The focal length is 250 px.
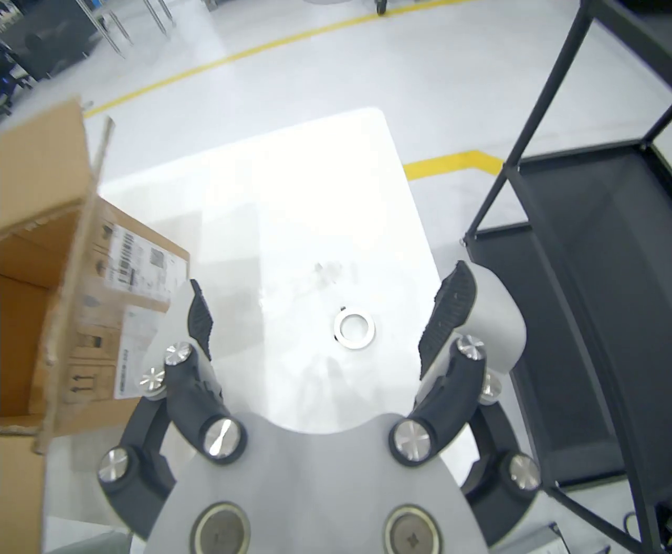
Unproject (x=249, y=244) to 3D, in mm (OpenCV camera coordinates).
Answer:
(-120, -35, 400)

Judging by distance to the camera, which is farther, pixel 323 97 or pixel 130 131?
pixel 130 131

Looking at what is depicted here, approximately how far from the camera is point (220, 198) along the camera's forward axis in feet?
1.46

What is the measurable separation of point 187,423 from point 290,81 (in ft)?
6.37

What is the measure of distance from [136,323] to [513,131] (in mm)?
1482

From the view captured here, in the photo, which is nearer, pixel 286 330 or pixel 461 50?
pixel 286 330

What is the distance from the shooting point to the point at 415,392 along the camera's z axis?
284mm

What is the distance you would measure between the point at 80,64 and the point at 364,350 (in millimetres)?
4499

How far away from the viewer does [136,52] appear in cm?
235.8

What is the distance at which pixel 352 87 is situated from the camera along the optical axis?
4.607 feet

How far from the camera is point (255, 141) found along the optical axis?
0.47 m

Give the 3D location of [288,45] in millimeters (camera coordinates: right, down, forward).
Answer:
(-256, -1609, 1740)

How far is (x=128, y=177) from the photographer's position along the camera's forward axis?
0.51 metres

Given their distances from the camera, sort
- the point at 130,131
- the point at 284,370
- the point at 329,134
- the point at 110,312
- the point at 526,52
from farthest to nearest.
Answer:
the point at 130,131, the point at 526,52, the point at 329,134, the point at 284,370, the point at 110,312

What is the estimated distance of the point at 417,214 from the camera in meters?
0.36

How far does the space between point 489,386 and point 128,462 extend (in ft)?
0.34

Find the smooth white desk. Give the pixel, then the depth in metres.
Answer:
[315, 200], 0.403 metres

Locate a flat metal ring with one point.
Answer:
(354, 328)

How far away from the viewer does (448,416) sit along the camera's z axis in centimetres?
6.1
